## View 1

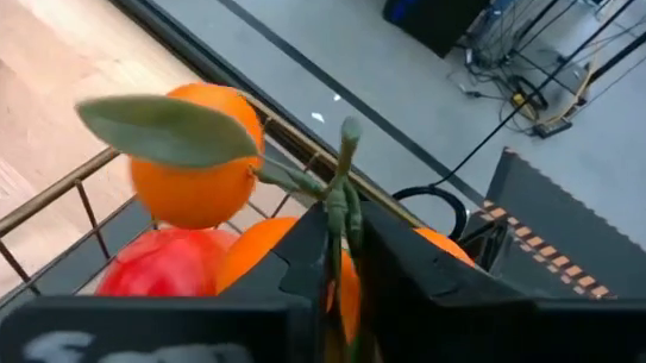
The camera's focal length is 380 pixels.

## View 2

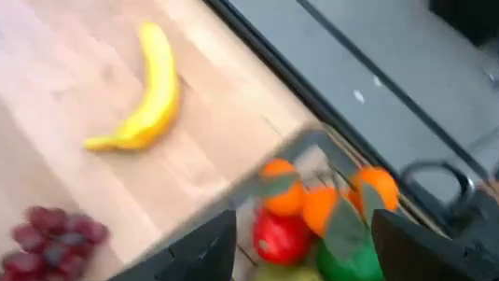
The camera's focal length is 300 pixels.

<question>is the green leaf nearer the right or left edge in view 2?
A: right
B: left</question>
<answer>A</answer>
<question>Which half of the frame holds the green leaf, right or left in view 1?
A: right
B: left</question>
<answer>B</answer>
